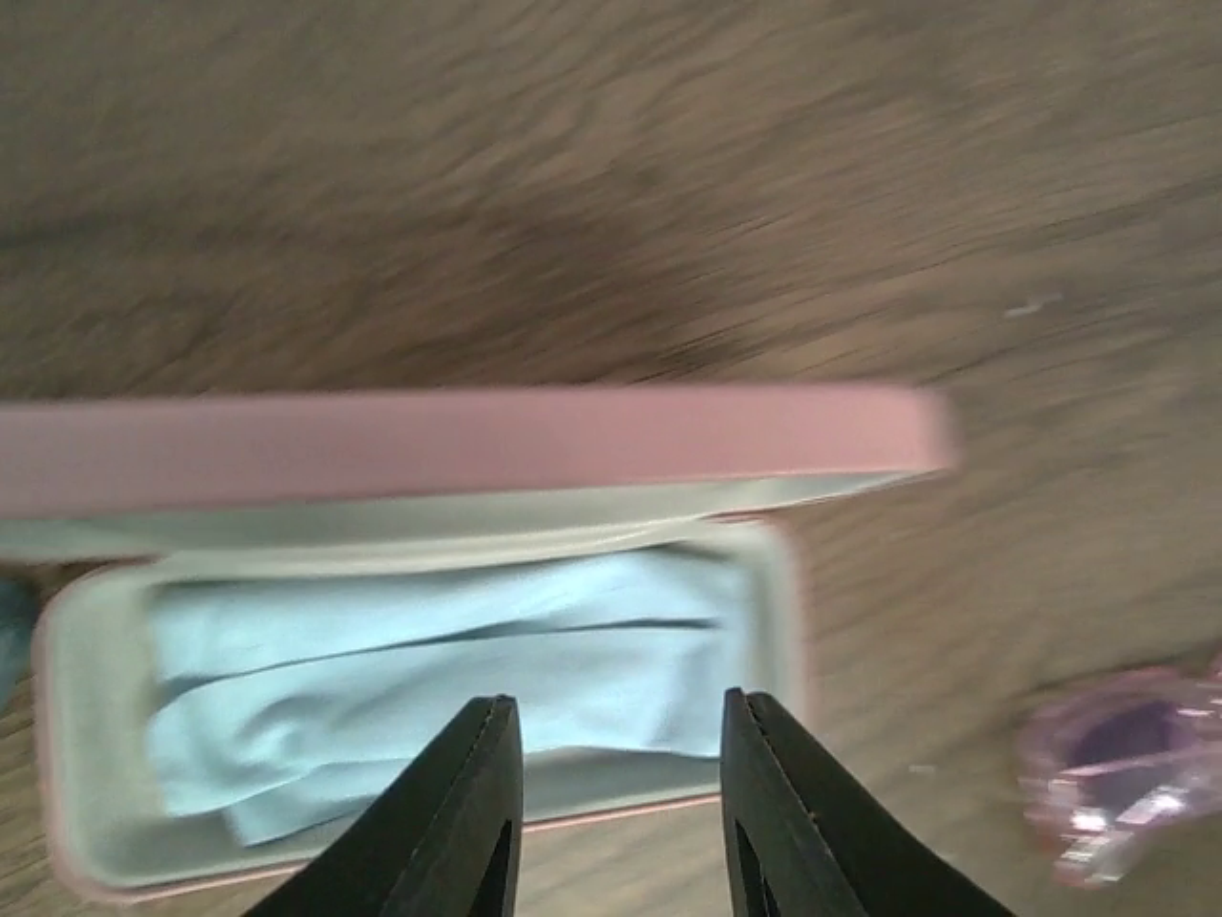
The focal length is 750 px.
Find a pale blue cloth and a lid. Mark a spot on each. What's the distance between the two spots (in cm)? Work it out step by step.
Pale blue cloth: at (316, 682), depth ≈ 16.5 cm
Lid: at (104, 478), depth ≈ 8.8 cm
Gap in the image plane ≈ 4.7 cm
Depth gap = 16.5 − 8.8 = 7.7 cm
Total distance = √(gap in the image plane² + depth gap²) = √(4.7² + 7.7²) = 9.0 cm
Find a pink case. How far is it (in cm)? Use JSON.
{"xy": [287, 486], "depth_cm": 9.3}
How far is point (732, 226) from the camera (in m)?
0.193
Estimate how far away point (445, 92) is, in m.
0.177
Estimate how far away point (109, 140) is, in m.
0.161
